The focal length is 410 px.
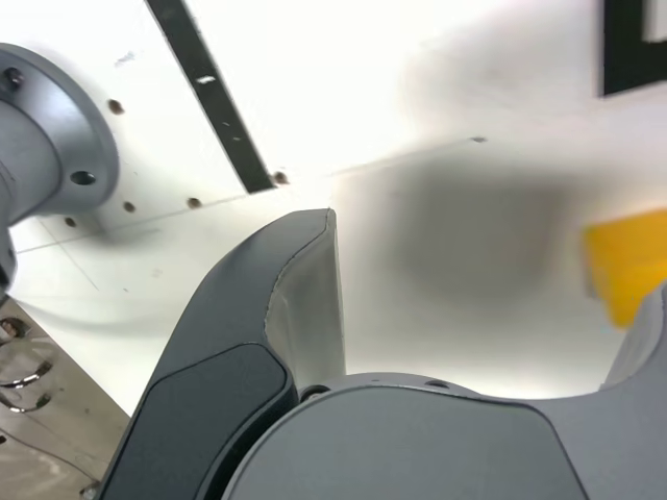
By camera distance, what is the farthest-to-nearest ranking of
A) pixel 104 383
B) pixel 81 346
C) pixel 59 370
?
1. pixel 59 370
2. pixel 104 383
3. pixel 81 346

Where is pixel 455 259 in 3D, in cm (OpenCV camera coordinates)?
(7.7, 0.6, 24.8)

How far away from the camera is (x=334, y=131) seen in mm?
216

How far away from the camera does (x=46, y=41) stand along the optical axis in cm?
21.8

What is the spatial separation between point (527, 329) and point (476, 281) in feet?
0.177

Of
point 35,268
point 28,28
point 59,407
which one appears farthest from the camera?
point 59,407

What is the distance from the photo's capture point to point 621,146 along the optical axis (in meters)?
0.191

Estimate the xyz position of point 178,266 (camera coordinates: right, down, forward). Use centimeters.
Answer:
(-11.2, 1.1, 30.0)

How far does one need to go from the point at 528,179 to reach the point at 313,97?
0.119m

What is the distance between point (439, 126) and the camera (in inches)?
8.00

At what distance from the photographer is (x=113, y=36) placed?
0.686 ft

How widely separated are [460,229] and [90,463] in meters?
3.202

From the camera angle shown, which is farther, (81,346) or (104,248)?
(81,346)

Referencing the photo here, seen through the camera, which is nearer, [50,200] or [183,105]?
[183,105]

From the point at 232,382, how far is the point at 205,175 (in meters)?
0.201

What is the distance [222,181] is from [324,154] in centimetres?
6.8

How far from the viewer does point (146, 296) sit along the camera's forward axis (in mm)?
329

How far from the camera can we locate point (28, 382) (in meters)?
2.123

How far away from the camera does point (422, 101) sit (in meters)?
0.198

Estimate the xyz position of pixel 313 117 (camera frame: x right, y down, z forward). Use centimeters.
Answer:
(-0.9, -7.0, 21.3)

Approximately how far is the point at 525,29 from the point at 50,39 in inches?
9.40

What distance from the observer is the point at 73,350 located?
403 mm

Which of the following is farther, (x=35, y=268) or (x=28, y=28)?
(x=35, y=268)
